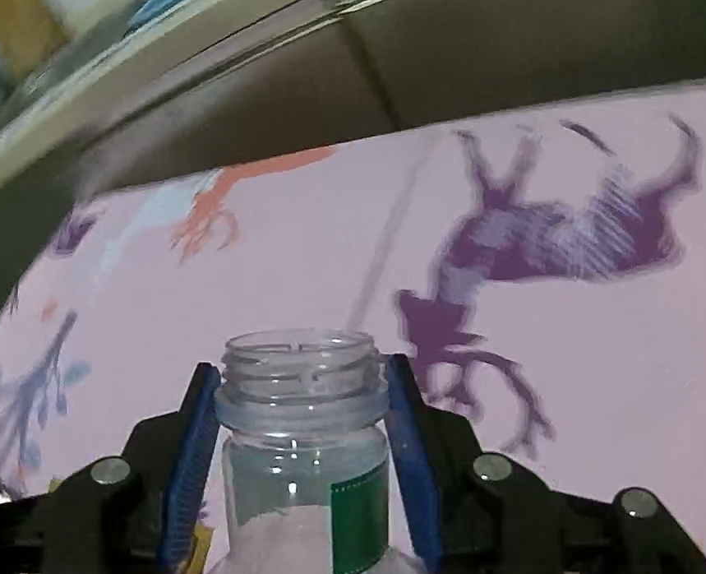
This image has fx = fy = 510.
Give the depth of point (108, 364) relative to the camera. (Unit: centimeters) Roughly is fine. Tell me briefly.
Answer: The estimated depth of point (108, 364) from the camera is 40 centimeters.
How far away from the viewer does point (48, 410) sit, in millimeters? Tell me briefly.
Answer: From the viewpoint of this photo, point (48, 410) is 399 millimeters away.
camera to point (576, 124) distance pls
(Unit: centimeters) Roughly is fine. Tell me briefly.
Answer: The camera is separated from point (576, 124) by 32 centimeters.
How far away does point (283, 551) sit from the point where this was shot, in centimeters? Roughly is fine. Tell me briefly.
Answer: Point (283, 551) lies at roughly 9 centimeters from the camera.
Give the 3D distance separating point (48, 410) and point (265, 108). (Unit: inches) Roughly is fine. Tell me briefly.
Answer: The segment joining point (48, 410) and point (265, 108) has a length of 16 inches.
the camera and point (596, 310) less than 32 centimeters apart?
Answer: yes
